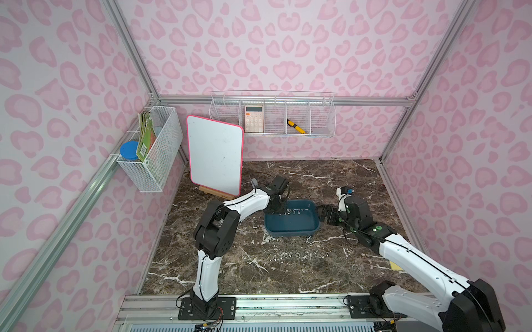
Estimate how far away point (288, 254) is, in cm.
86.9
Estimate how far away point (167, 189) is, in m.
1.10
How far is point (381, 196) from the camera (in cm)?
106.7
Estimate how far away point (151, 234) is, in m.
0.95
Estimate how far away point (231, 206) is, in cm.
56.8
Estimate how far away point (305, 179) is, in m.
1.14
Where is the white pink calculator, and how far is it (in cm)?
(254, 114), 96.4 cm
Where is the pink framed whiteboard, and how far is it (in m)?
(218, 151), 1.399 m
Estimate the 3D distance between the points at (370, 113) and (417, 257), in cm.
76.9
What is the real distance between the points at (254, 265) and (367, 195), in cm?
65.9
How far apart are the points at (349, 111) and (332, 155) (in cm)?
29.5
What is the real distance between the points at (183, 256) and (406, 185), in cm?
113.3
